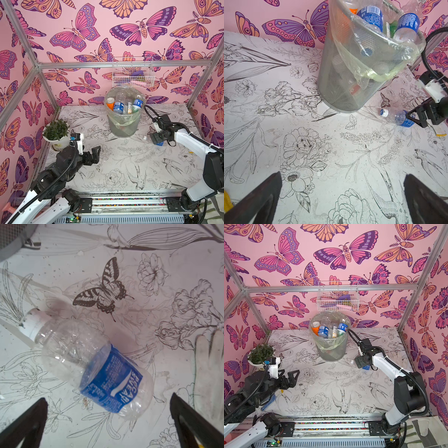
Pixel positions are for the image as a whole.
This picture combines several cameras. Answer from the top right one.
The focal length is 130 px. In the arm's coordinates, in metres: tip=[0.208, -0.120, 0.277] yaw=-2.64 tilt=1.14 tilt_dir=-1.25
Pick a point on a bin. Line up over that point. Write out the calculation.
Bin: pixel (340, 77)
Where the gripper would land: (302, 200)
Offset right in the picture ≈ 0.038 m
Offset up in the picture ≈ 0.259 m
Picture right, in the arm's axes = (cos(yaw), sin(yaw)) = (cos(-2.64), sin(-2.64)) = (-0.877, -0.481)
Picture up, in the arm's axes = (-sin(yaw), cos(yaw)) = (0.481, -0.877)
Move = offset right × picture right + offset up × picture up = 0.038 × (-0.877, -0.481) + 0.259 × (0.481, -0.877) = (0.091, -0.245) m
Target = tip + move = (0.208, -0.120) + (0.091, -0.245) = (0.299, -0.365) m
Length of the move = √(0.091² + (-0.245)²) = 0.261 m
Lined up before the move (within 0.02 m)? 0.261 ≥ 0.02, so no
